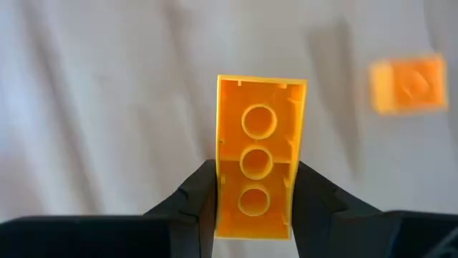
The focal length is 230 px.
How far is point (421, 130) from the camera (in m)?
0.17
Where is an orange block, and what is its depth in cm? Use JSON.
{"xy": [261, 102], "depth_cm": 8.7}
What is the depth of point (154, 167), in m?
0.18
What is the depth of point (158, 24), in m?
0.17
